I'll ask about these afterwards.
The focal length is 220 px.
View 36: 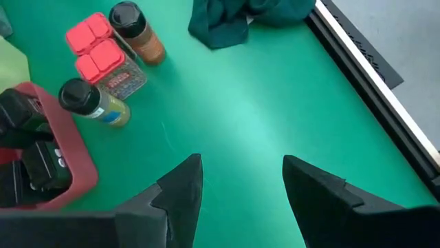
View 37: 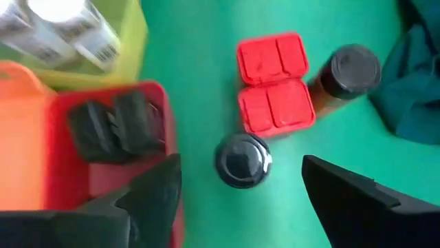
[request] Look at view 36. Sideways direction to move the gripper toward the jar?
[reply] left
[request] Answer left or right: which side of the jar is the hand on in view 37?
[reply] left
